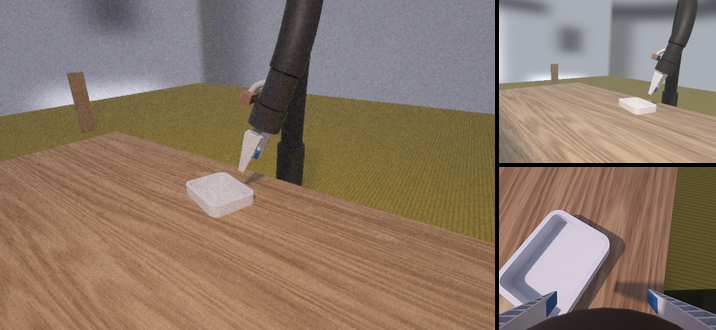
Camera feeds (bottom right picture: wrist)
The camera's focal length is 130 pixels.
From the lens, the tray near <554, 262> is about 8.2 inches away.
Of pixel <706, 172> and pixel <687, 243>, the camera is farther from pixel <706, 172>.
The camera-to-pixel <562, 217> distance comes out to 8.5 inches.
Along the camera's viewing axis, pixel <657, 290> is 7.6 inches out.
